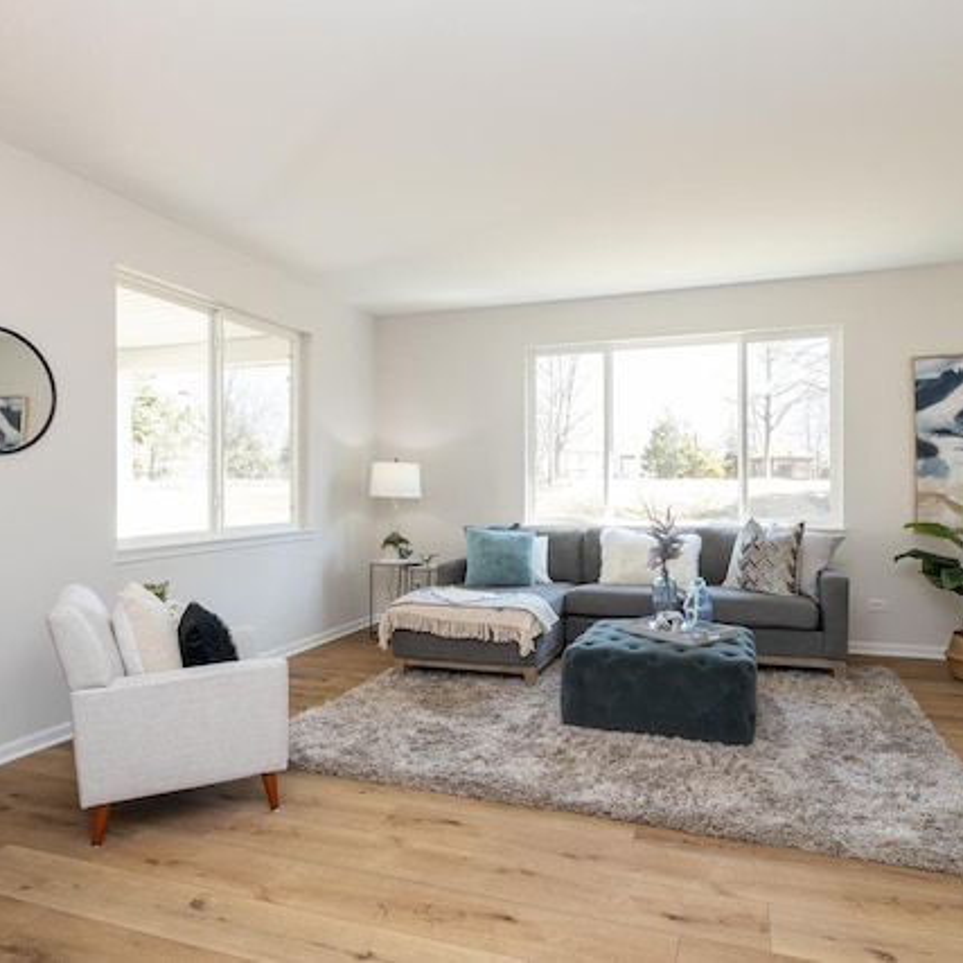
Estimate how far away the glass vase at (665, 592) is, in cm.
374.6
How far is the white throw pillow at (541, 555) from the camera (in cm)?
532.4
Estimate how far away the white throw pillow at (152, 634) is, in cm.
267.6
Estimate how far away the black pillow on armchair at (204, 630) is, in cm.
270.9
